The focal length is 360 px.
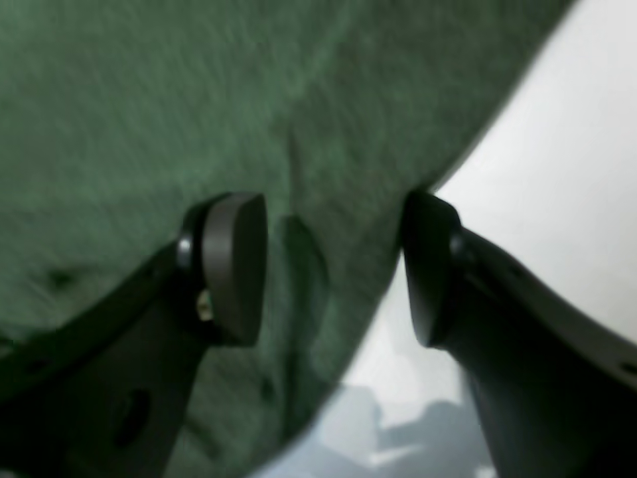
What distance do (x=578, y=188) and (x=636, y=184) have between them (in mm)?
13

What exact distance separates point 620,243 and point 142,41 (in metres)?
0.173

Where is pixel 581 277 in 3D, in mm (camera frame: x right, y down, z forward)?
(69, 10, 89)

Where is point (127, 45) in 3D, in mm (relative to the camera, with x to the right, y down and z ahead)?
(-73, -75, 147)

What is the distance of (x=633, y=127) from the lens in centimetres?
8.5

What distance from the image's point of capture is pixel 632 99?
8.5 cm

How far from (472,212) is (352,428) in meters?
0.076

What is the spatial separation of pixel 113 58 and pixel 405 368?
158 millimetres

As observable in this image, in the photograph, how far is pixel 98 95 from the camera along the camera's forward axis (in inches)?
6.06

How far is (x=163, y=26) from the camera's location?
141 mm

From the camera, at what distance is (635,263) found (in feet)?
0.277

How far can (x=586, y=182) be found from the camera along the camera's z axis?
8.8cm

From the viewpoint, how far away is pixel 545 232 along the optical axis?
92mm

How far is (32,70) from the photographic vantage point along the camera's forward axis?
163 millimetres

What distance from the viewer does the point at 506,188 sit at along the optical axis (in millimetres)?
96

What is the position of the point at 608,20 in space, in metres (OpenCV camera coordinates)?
(0.075, -0.057, 0.087)

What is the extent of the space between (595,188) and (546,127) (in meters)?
0.021

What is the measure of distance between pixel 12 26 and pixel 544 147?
214 mm
